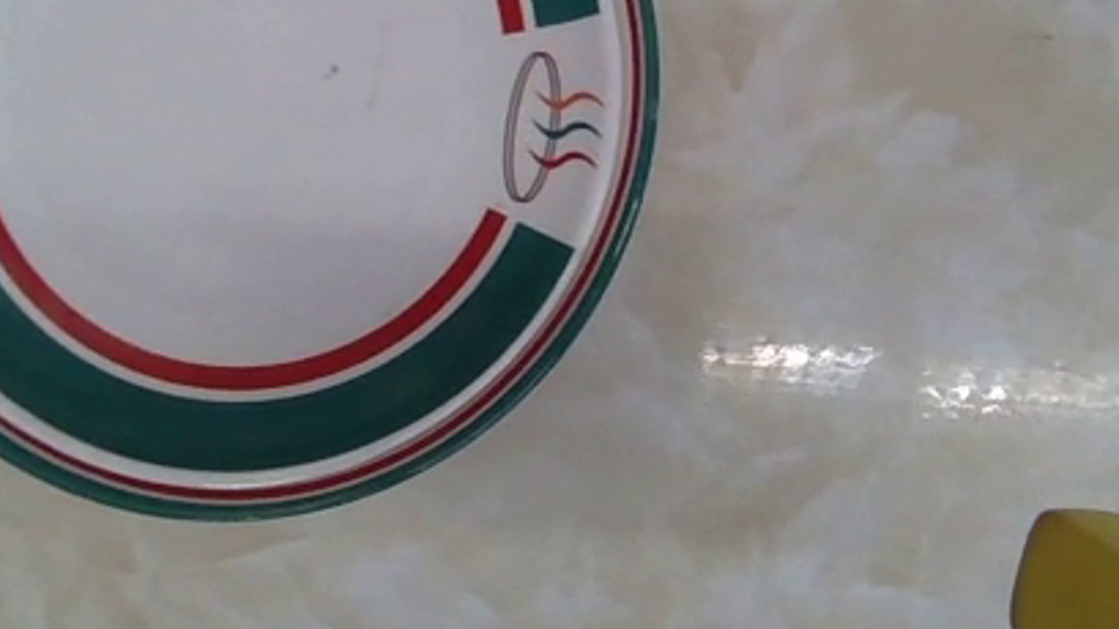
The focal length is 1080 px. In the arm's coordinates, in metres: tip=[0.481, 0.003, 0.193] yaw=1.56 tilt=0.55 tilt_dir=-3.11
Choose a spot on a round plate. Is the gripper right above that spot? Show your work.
Round plate: at (231, 34)
Spot straight below the gripper: (496, 381)
Gap right in the image ≈ -0.067 m
Gap up in the image ≈ 0.083 m
Image right, in the arm's axes = (cos(yaw), sin(yaw)) = (cos(1.56), sin(1.56)) = (0.011, 1.000)
Image up, in the arm's axes = (-sin(yaw), cos(yaw)) = (-1.000, 0.011)
Move = gap right × image right + gap up × image up = -0.067 × (0.011, 1.000) + 0.083 × (-1.000, 0.011) = (-0.084, -0.066) m
Target = tip + move = (0.481, 0.003) + (-0.084, -0.066) = (0.397, -0.063) m
Length of the move = √((-0.084)² + (-0.066)²) = 0.107 m
Lined up (within 0.02 m)? 0.107 ≥ 0.02, so no
